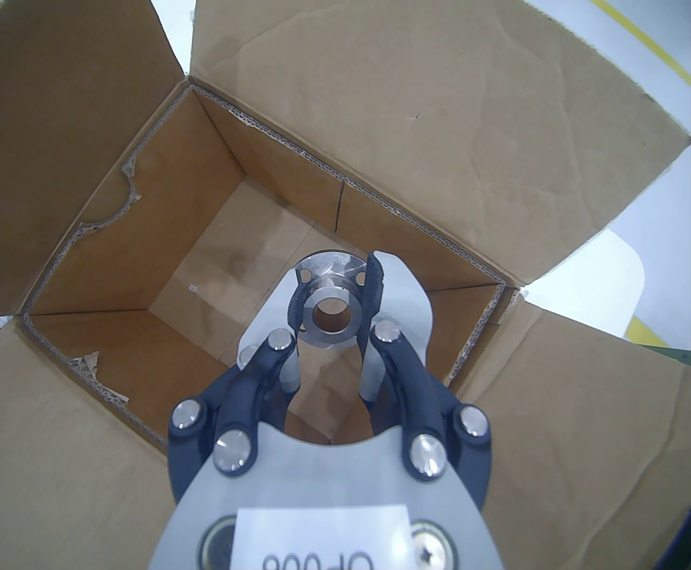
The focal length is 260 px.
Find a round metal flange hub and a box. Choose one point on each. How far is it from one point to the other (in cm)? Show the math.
Round metal flange hub: at (330, 276), depth ≈ 13.1 cm
Box: at (468, 141), depth ≈ 14.2 cm
Difference across the image ≈ 11.1 cm
Depth difference = 14.2 − 13.1 = 1.1 cm
Distance = √(difference across the image² + depth difference²) = √(11.1² + 1.1²) = 11.2 cm
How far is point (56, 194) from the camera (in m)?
0.162
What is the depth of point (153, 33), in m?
0.150
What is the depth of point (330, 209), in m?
0.270
